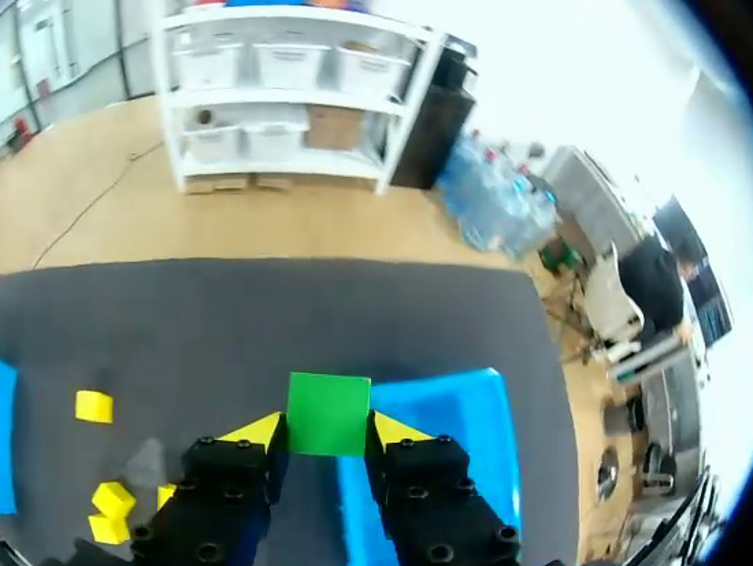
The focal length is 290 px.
Measured across, the green cube located at x=330, y=414 comes to 3.5 cm.
The green cube located at x=330, y=414 is at a depth of 12.0 cm.
